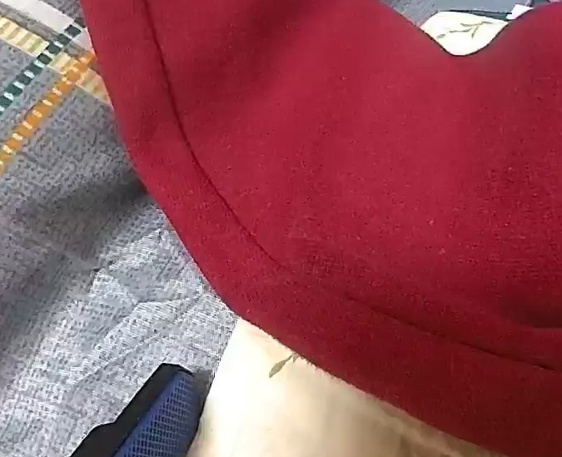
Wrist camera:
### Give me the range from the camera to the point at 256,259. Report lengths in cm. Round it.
13 centimetres

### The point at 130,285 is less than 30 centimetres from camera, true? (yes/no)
yes

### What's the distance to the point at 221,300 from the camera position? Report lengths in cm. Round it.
15 centimetres

